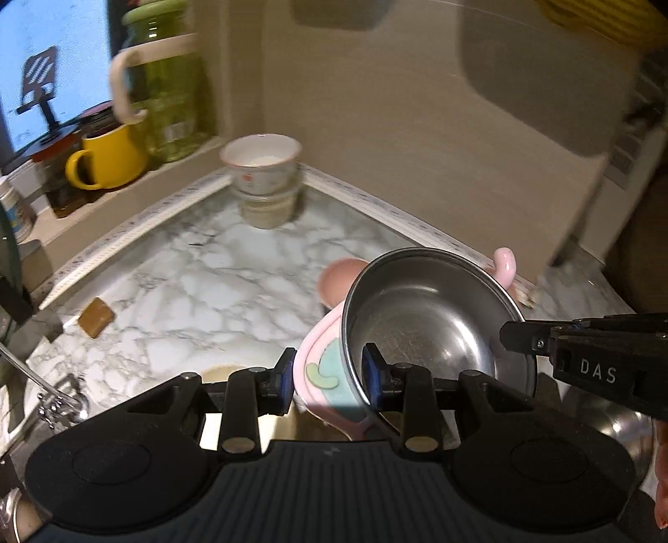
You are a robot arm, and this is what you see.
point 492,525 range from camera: 3 centimetres
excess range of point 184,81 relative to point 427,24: 9 centimetres
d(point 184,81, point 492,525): 49 centimetres
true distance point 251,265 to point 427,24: 38 centimetres
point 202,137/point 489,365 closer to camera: point 489,365
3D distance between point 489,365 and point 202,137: 48 centimetres
